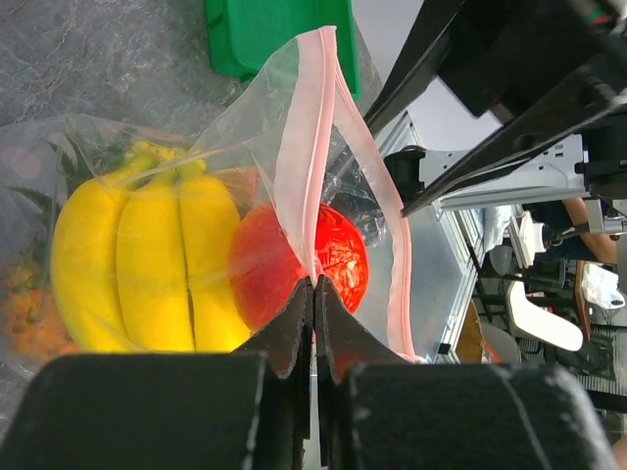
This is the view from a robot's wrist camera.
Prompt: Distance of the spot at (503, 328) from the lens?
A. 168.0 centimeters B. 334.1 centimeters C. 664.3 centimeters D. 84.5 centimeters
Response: B

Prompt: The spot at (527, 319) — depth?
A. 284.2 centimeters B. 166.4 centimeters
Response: A

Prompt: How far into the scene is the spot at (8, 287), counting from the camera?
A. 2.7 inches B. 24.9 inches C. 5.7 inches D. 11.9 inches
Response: D

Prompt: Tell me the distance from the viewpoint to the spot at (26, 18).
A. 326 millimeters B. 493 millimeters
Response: A

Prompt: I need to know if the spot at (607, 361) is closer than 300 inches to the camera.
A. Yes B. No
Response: A

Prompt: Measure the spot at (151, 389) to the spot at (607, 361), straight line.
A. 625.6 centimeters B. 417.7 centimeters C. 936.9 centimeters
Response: B

